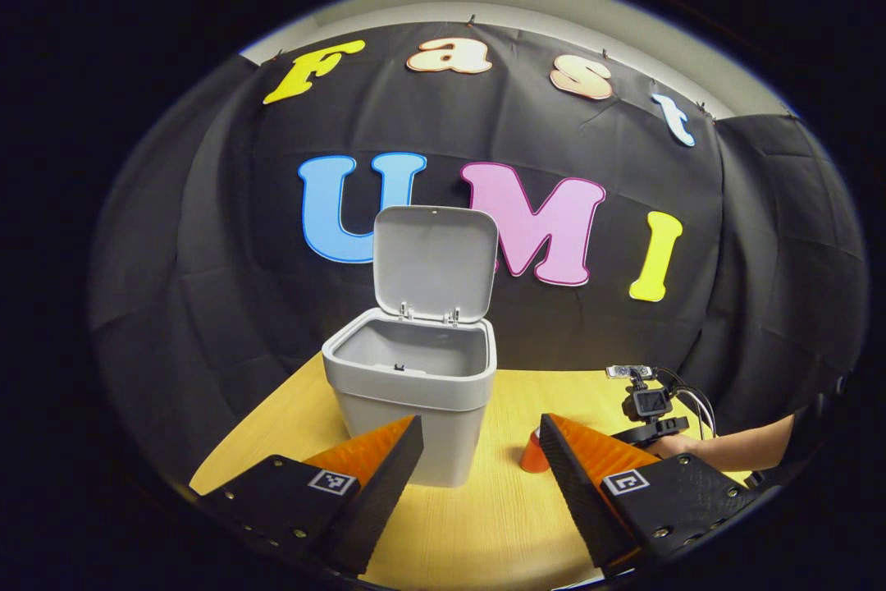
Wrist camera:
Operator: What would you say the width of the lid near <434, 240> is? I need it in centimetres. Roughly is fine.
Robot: 19 centimeters.
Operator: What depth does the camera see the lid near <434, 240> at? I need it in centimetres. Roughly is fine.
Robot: 38 centimeters.
